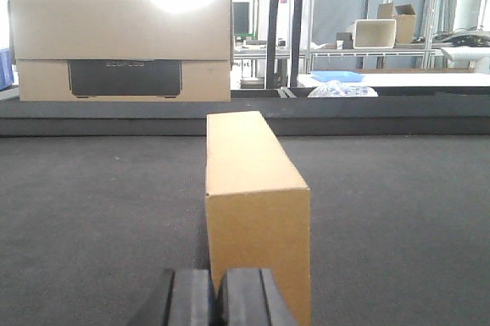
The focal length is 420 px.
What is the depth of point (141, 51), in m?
0.935
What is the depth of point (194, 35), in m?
0.925
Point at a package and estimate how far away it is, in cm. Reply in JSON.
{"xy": [257, 193], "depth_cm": 22.1}
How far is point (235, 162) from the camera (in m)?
0.271
